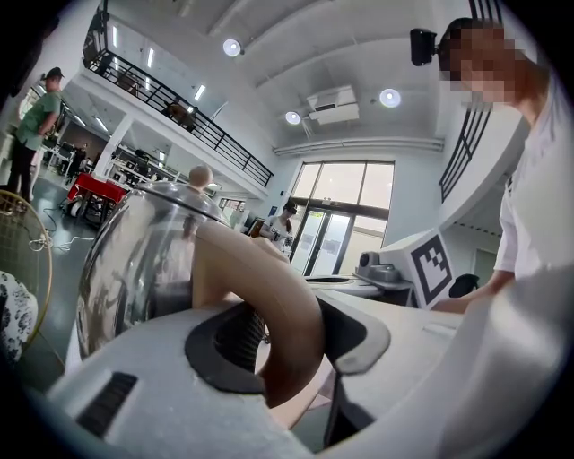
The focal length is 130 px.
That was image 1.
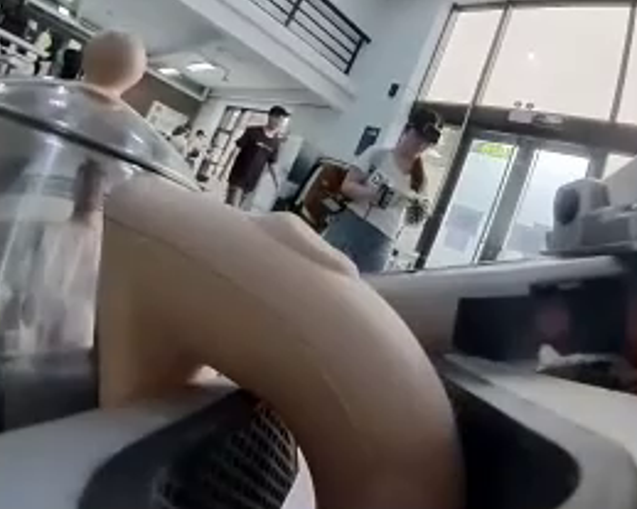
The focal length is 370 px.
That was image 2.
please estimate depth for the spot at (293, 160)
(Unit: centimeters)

550

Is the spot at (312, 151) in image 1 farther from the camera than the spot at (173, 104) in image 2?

no

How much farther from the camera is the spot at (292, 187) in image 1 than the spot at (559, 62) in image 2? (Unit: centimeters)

192

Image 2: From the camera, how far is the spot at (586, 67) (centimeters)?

323

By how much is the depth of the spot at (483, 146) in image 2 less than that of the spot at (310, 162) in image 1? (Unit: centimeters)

134

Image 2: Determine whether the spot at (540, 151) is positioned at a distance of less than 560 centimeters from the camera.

yes

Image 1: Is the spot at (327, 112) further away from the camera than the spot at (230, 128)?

no

